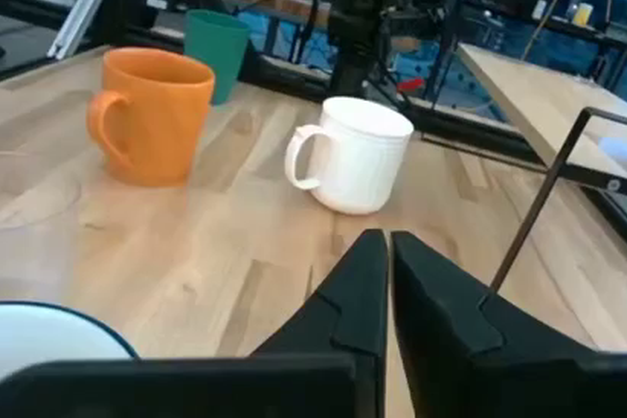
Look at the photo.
- The orange mug at 148,109 — real length?
- 12.0 centimetres.
- For the white mug at 365,131 and the cup at 217,32, which is farther from the camera?
- The cup.
- Would the orange mug at 148,109 go between two walls 13 centimetres apart? Reply YES or NO.
- YES.
